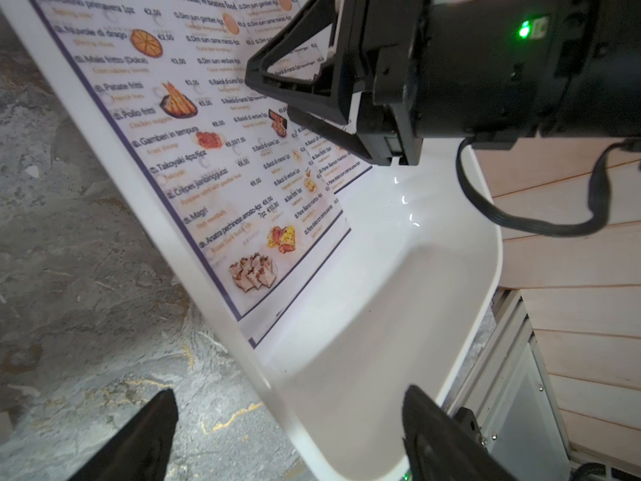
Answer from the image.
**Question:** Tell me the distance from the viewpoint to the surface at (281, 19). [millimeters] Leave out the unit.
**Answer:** 219

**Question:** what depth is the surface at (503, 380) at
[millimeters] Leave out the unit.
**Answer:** 383

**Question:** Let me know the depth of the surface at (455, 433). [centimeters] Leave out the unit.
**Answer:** 7.4

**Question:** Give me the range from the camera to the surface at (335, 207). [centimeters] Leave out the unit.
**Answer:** 23.5

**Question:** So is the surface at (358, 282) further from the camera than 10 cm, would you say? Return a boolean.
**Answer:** True

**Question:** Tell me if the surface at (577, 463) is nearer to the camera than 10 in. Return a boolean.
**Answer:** False

